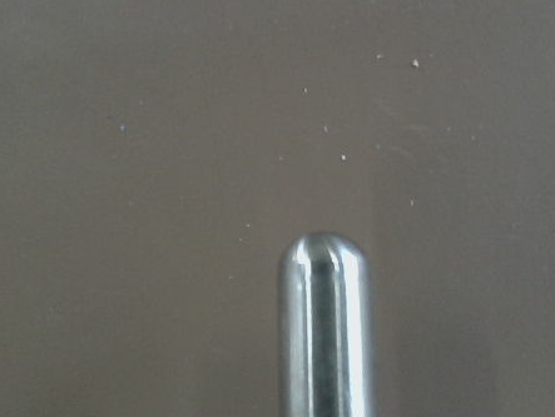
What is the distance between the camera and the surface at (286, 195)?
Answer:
~200 millimetres
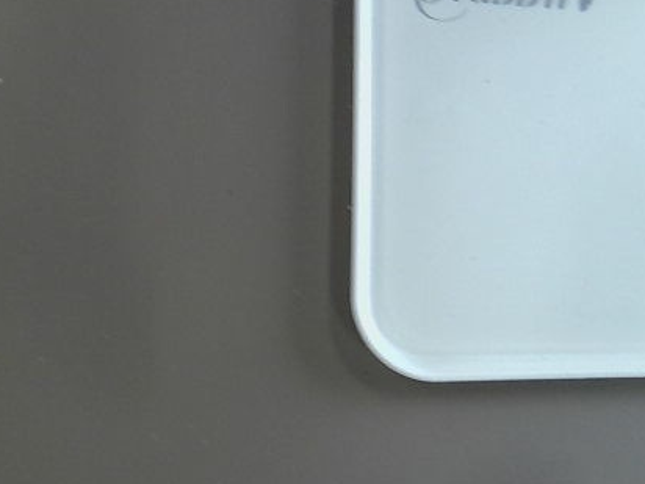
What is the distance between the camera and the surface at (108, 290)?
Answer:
~282 millimetres
